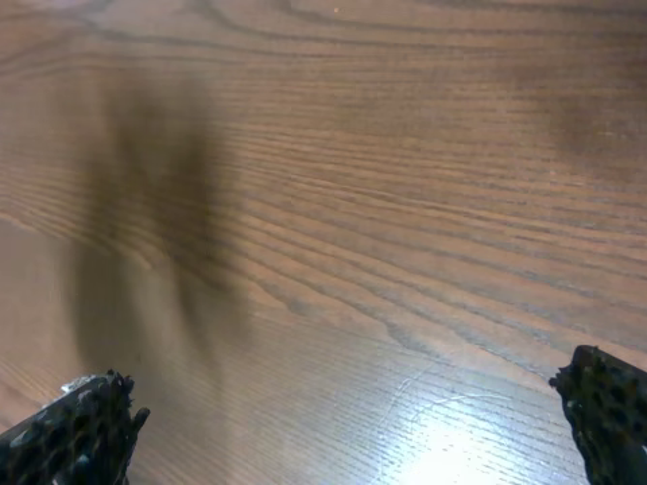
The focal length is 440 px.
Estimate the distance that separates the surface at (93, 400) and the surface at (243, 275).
267mm
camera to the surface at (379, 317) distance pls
287mm
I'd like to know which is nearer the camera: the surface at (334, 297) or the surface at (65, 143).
The surface at (334, 297)
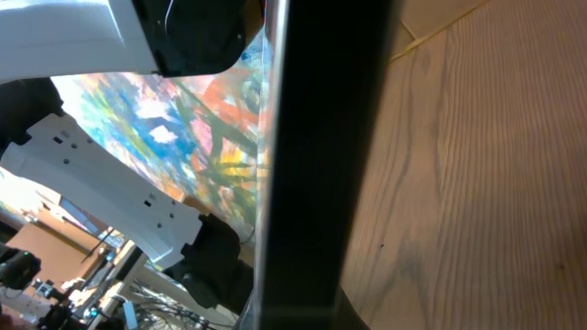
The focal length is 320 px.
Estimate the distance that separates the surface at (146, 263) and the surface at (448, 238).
1390mm
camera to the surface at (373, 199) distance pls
448mm
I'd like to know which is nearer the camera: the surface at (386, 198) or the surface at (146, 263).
The surface at (386, 198)
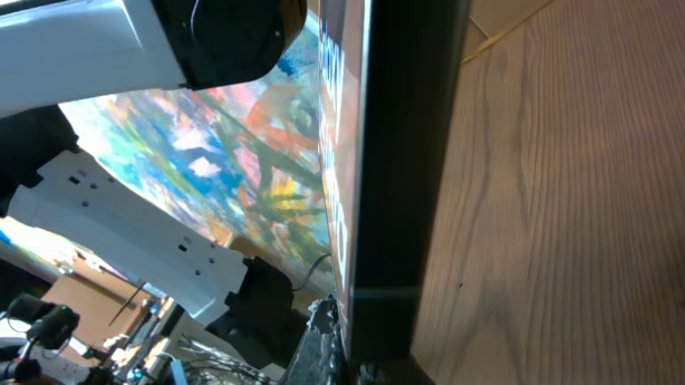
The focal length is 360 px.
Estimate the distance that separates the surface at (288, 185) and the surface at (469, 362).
985mm
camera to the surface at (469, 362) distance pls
302mm
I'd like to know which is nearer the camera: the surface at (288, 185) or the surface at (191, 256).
The surface at (191, 256)
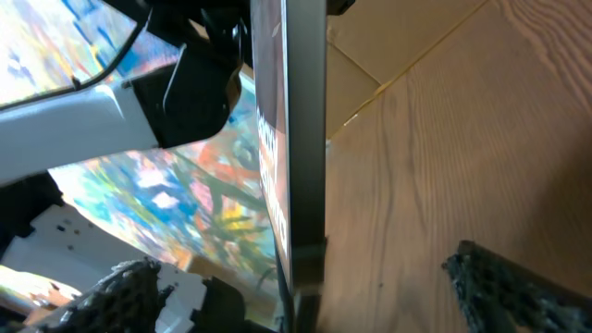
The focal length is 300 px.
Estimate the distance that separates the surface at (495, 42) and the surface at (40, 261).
633mm
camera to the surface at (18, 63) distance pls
1015mm
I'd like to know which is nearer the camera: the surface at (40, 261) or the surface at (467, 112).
The surface at (40, 261)
